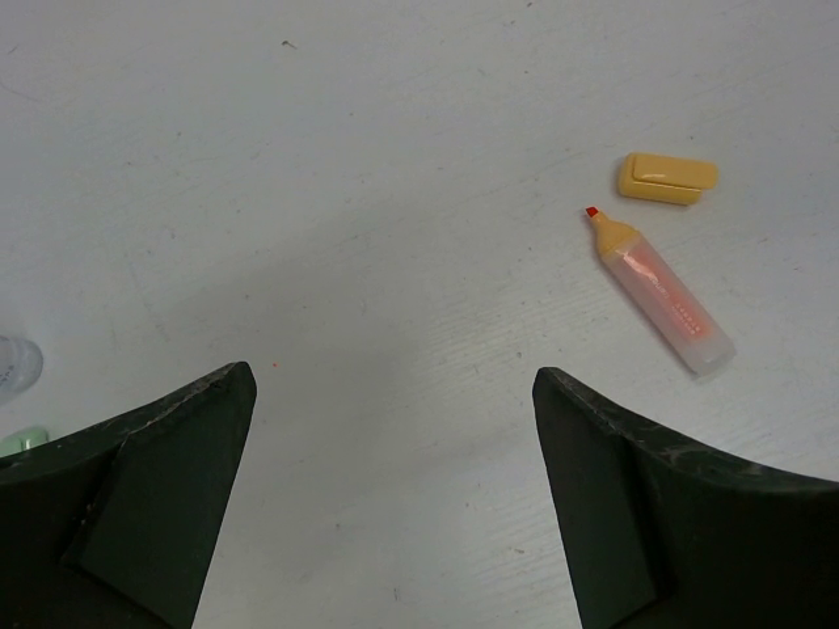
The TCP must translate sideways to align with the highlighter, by 12 centimetres to the right.
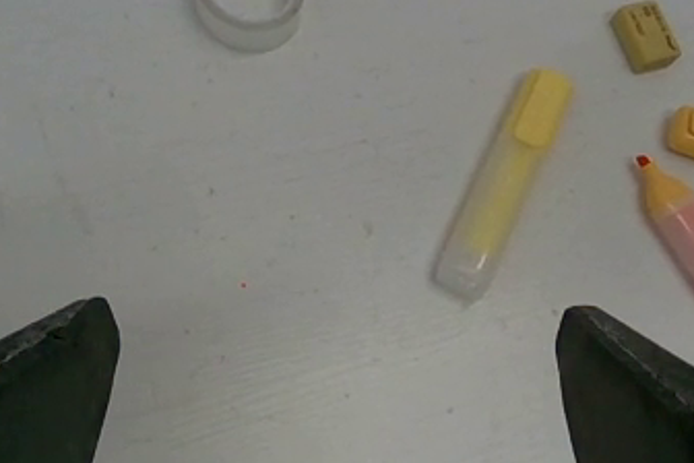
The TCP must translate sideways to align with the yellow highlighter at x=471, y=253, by 5 centimetres to the right.
